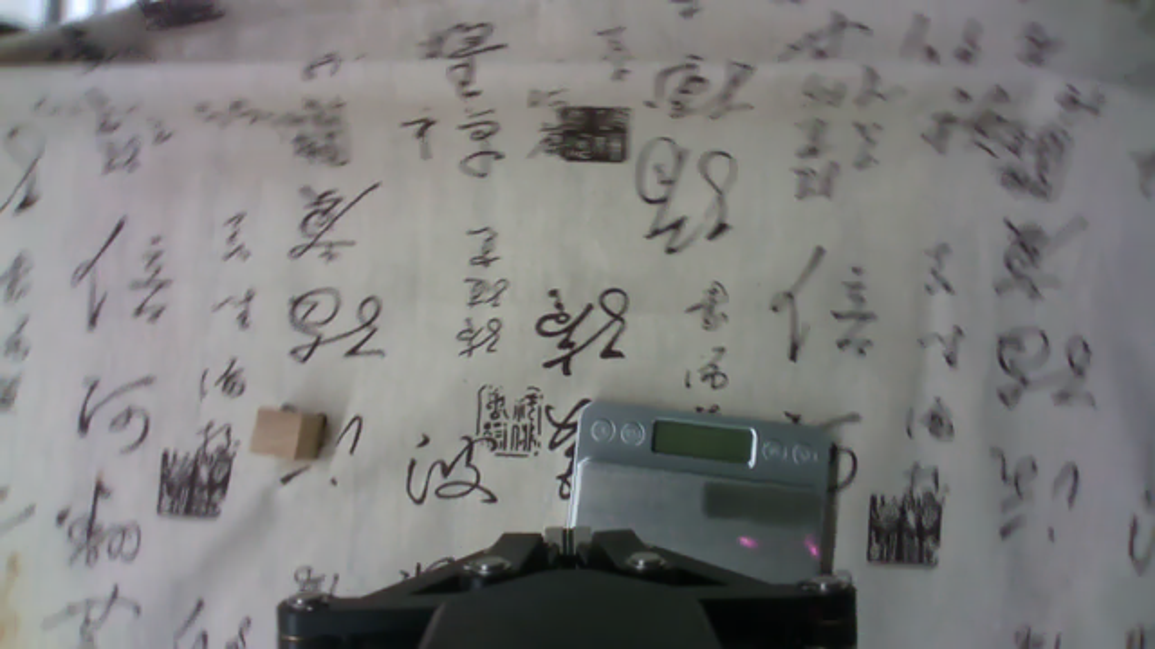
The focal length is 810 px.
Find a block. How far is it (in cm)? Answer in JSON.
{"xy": [287, 435], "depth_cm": 33.2}
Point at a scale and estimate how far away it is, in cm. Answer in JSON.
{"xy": [704, 487], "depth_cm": 33.4}
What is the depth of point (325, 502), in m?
0.35
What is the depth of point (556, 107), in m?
0.34
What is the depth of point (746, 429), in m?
0.34
